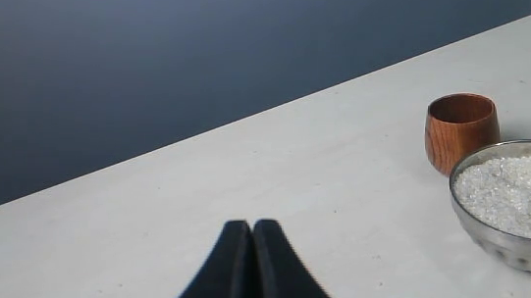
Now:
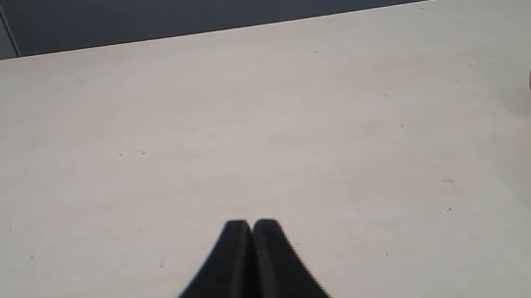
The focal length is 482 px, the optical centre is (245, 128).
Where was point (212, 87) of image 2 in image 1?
[172, 204]
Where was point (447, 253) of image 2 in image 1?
out of view
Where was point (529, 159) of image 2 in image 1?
[436, 223]
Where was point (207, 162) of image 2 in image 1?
[179, 280]
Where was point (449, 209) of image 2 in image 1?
[380, 282]
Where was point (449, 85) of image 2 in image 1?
[367, 165]
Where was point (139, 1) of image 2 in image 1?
[93, 123]
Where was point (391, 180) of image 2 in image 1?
[332, 266]
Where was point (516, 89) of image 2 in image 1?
[420, 159]
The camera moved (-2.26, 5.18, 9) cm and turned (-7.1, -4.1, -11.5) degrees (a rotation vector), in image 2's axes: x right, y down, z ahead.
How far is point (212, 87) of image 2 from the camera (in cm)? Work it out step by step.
Same point in image 1: (172, 204)
Lens distortion: small
With the camera's turn undone = (172, 204) rotated by (7.1, 4.1, 11.5) degrees = (200, 131)
Disparity in y = 131 - 87 = 44 px
Pixels from centre = 131 - 128 = 3 px
Depth = (focal length * move down - pixels from centre * move ahead) / disparity = (482 * 5.18 - 3 * 9) / 44 = (2496.76 - 27) / 44 = 2469.76 / 44 = 56.1 cm
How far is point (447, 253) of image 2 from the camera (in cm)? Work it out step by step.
Same point in image 1: out of view, so can't triangulate
Depth: about 33.4 cm
